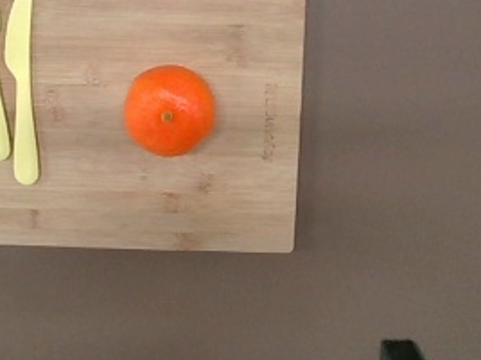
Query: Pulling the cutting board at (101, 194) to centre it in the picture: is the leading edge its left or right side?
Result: right
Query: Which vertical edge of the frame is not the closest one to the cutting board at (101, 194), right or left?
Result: right
